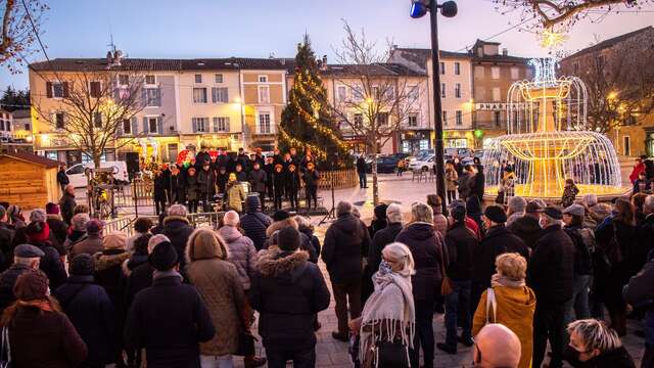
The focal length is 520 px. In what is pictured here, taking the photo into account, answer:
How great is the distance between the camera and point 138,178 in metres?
25.4

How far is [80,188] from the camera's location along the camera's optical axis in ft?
109

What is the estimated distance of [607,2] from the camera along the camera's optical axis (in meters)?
9.67

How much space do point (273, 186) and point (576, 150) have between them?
8954 mm

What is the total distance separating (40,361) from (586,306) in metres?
5.31

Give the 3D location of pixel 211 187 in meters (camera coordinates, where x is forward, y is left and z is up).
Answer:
(15.59, 3.46, -0.11)

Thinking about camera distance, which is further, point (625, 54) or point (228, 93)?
point (228, 93)

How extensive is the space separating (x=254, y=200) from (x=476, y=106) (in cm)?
5648

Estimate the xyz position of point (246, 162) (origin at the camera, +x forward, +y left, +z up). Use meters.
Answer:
(16.06, 2.46, 0.68)

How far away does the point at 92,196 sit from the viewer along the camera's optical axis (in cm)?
1677

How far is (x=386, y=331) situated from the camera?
398 centimetres

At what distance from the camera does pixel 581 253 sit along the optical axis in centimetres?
551

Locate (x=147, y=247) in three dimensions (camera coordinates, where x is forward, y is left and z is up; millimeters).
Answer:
(4934, 1693, -603)

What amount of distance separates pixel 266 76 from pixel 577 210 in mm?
49279

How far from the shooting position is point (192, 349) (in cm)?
402

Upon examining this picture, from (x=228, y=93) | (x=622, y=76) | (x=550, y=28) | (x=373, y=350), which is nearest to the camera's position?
(x=373, y=350)

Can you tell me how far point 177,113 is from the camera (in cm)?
5103

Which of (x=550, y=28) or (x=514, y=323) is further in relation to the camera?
(x=550, y=28)

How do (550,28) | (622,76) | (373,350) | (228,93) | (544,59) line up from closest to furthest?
1. (373,350)
2. (550,28)
3. (544,59)
4. (622,76)
5. (228,93)

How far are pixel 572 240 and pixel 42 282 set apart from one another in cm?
492

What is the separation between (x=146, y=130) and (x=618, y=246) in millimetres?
49855

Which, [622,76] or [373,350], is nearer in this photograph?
[373,350]

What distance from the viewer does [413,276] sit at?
5191 millimetres
